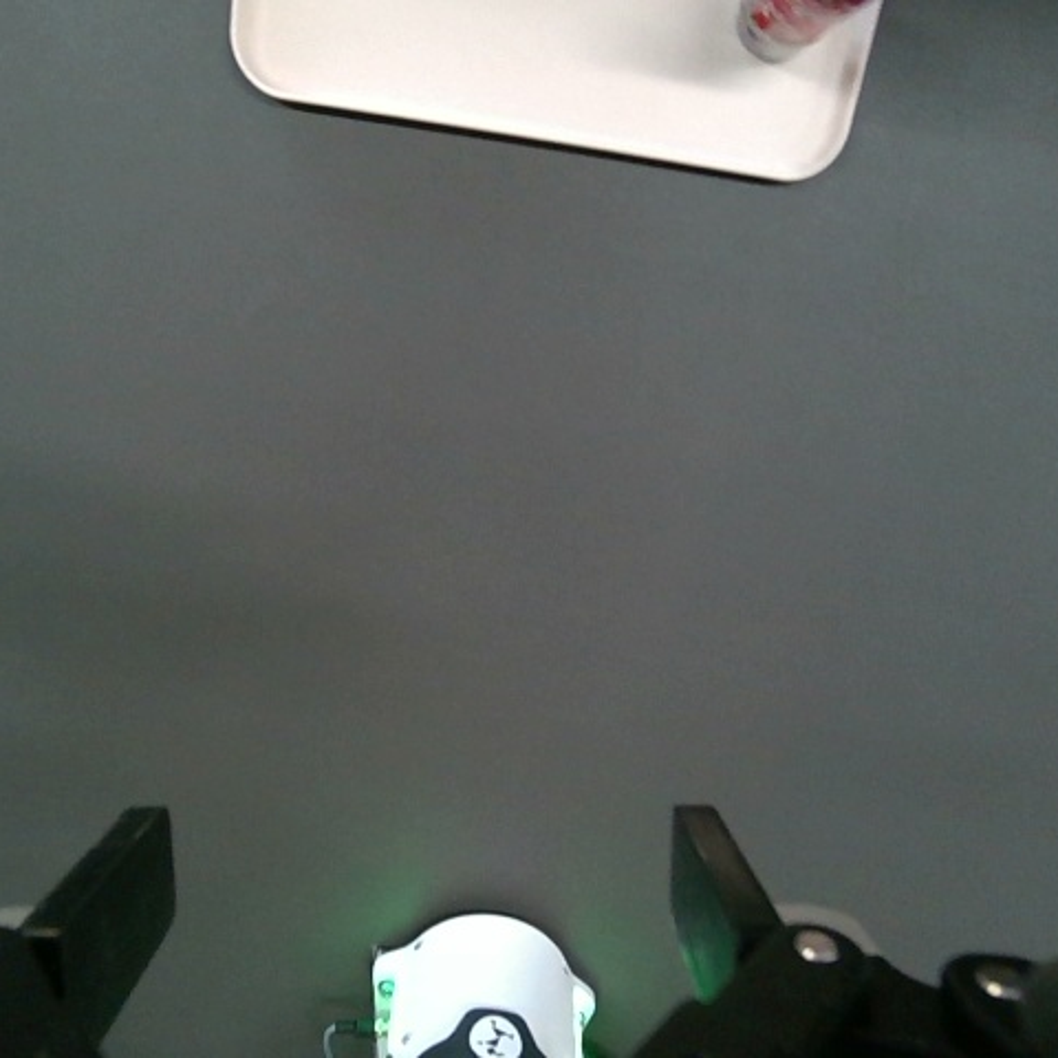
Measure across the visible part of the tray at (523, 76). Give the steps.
True size ≈ 35.9 cm
Edges: (261, 91), (860, 91)
Size in pixels = 860 - 261 = 599 px
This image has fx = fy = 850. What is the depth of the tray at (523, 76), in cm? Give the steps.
Depth = focal length · true size / size in pixels = 850 · 35.9 / 599 = 50.9 cm
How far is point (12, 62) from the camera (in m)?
0.508
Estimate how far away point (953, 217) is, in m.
0.525
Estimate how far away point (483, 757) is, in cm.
63.1
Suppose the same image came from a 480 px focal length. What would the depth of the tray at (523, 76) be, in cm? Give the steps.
Depth = focal length · true size / size in pixels = 480 · 35.9 / 599 = 28.8 cm
